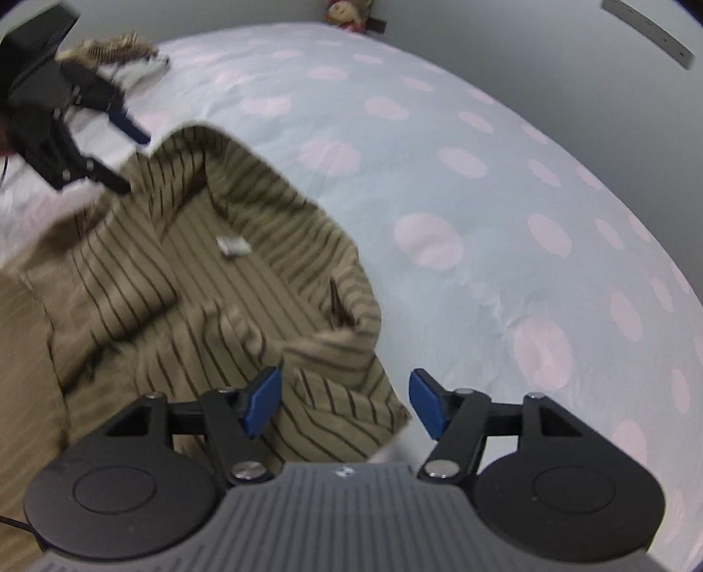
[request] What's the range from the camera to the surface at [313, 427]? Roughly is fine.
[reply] 6 in
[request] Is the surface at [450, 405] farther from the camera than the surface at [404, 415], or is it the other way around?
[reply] the surface at [404, 415]
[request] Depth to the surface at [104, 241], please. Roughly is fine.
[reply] 8 in
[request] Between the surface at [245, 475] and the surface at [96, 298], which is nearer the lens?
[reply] the surface at [245, 475]
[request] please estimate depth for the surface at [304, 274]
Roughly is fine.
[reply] 9 in
